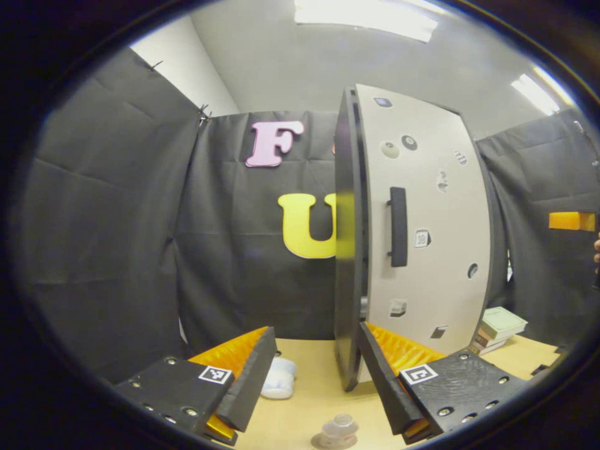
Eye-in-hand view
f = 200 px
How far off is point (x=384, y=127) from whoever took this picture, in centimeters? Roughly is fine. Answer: Its depth is about 35 cm.
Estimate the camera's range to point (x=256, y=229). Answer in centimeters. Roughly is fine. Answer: Maybe 83 cm.
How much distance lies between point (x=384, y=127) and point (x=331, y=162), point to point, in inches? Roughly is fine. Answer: 22 in
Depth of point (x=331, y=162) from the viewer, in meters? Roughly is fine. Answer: It's 0.90 m away.
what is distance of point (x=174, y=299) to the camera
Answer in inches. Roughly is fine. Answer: Maybe 28 in.
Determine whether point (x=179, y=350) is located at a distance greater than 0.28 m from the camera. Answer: Yes.
